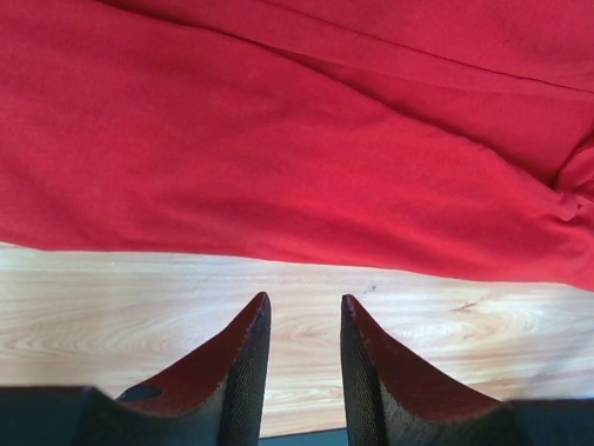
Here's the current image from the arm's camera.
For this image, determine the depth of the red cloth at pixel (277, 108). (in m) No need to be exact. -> About 0.21 meters.
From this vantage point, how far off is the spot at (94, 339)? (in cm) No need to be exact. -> That's 29 centimeters.
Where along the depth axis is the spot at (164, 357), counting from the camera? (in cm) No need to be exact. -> 32 centimeters.
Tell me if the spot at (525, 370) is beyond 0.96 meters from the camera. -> no
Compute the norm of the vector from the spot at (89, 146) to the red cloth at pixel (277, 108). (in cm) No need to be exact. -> My estimate is 8 centimeters.
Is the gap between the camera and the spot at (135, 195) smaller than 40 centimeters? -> yes
